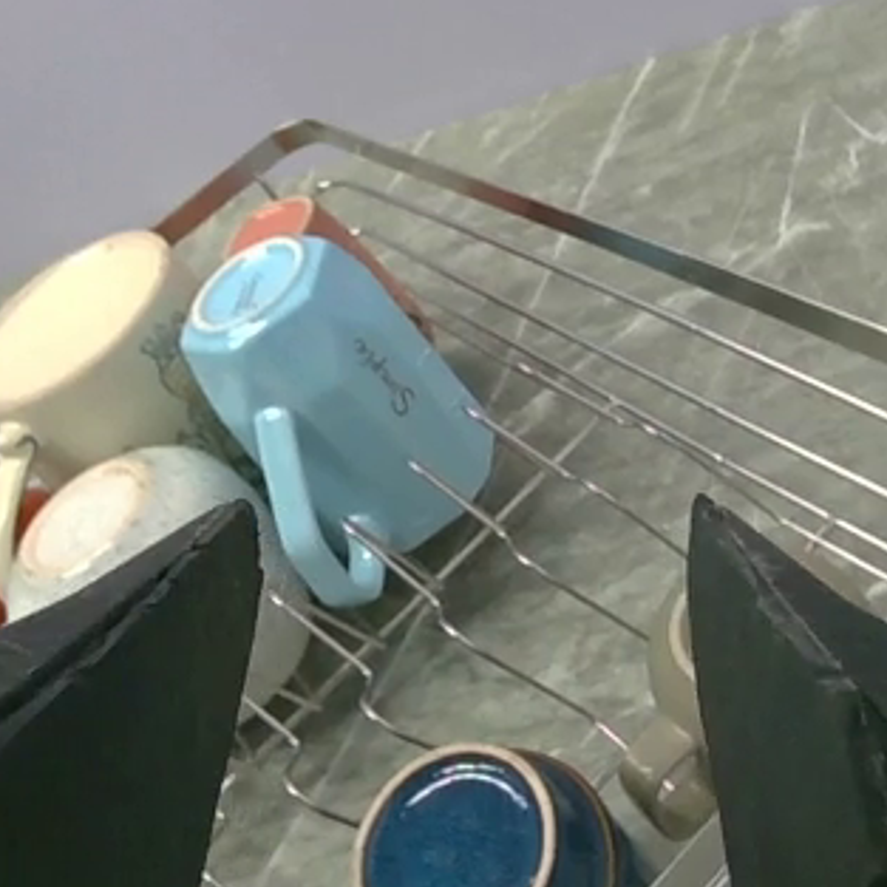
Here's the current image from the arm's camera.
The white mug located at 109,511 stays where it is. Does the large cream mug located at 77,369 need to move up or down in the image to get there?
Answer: down
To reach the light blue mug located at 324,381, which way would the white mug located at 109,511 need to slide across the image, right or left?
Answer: right
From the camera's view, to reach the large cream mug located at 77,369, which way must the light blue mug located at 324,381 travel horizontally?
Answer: left
